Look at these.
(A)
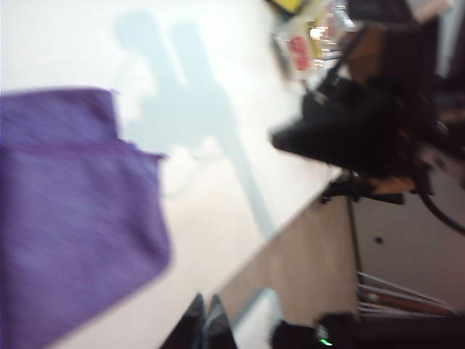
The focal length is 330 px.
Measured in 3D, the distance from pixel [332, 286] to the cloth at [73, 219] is 3882mm.
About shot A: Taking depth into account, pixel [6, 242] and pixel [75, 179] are 61mm apart.
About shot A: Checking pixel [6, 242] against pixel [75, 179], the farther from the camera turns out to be pixel [75, 179].
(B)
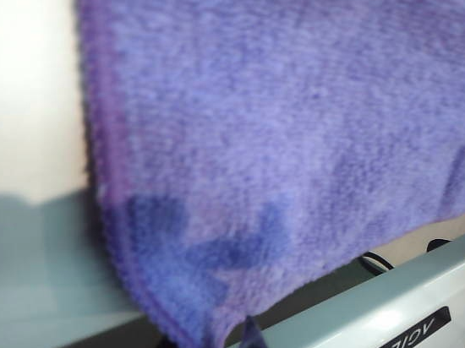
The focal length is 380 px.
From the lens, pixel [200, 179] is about 83mm away.
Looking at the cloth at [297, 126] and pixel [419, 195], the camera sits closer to the cloth at [297, 126].
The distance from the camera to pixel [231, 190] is 88mm.
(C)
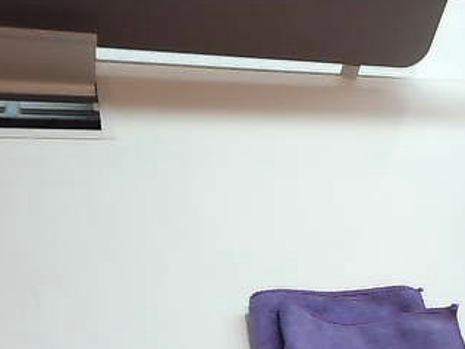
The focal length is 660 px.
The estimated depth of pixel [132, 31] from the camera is 751mm.
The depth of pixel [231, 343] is 484mm.
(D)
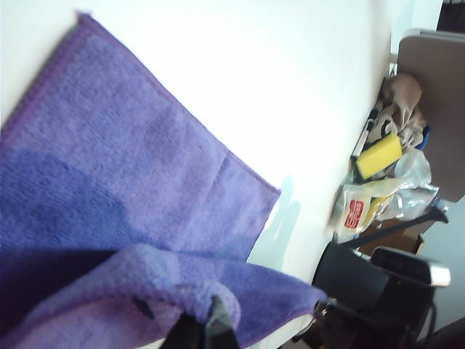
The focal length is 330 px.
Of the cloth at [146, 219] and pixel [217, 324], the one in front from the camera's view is pixel [217, 324].
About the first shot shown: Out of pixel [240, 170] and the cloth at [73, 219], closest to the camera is the cloth at [73, 219].
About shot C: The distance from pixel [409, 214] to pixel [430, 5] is 304mm.
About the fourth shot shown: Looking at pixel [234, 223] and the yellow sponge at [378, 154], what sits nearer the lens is pixel [234, 223].
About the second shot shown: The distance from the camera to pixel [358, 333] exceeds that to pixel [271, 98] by 126mm.
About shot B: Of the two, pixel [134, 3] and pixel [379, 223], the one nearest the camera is pixel [134, 3].
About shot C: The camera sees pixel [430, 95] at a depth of 854mm.
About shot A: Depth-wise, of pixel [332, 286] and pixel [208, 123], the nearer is pixel [208, 123].
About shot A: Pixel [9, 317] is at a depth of 197mm.
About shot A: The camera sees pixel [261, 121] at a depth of 607mm.
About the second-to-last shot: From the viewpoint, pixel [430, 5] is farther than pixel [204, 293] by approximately 278mm.
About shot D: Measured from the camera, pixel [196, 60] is 200mm away.
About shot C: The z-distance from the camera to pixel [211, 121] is 720mm.
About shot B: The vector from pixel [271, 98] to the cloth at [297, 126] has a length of 11mm.
